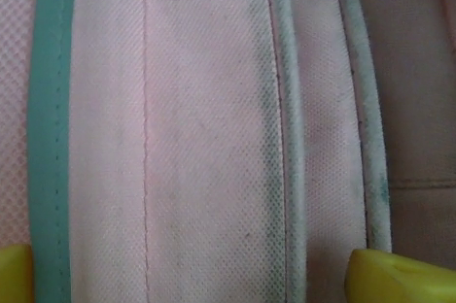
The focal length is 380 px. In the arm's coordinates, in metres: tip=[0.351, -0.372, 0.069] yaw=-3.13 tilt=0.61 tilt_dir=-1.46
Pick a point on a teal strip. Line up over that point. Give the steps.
Teal strip: at (52, 87)
Where the gripper would land: (192, 267)
Gap right in the image ≈ -0.032 m
Gap up in the image ≈ 0.042 m
Image right, in the arm's axes = (cos(yaw), sin(yaw)) = (cos(-3.13), sin(-3.13)) = (-1.000, -0.012)
Image up, in the arm's axes = (-sin(yaw), cos(yaw)) = (0.012, -1.000)
Move = gap right · image right + gap up · image up = -0.032 · (-1.000, -0.012) + 0.042 · (0.012, -1.000) = (0.033, -0.042) m
Goal = tip + move = (0.351, -0.372) + (0.033, -0.042) = (0.384, -0.414) m
Distance to move = √(0.033² + (-0.042)²) = 0.053 m
Already lined up (within 0.02 m)? 0.053 ≥ 0.02, so no
